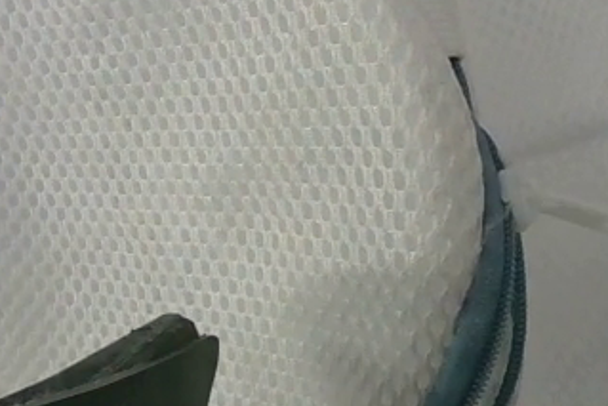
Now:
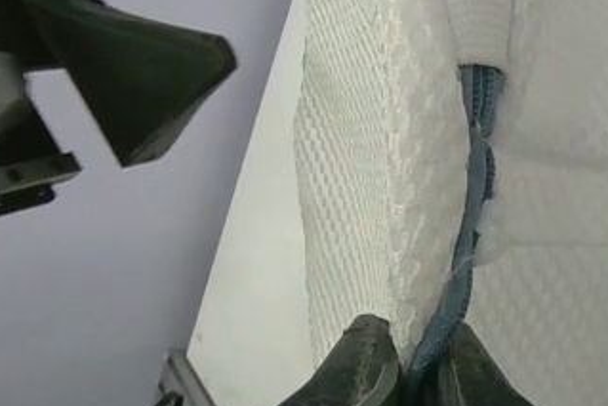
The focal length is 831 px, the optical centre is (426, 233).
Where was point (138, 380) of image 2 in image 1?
out of view
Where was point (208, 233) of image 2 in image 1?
out of view
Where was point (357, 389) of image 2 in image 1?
on the gripper
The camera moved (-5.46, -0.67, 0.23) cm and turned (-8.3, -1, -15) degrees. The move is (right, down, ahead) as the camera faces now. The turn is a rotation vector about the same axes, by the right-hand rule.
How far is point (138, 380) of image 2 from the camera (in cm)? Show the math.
Match in image 1: out of view, so can't triangulate
Estimated depth ≈ 83.4 cm
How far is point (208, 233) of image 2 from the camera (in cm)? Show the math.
Match in image 1: out of view, so can't triangulate
Estimated depth ≈ 83.5 cm
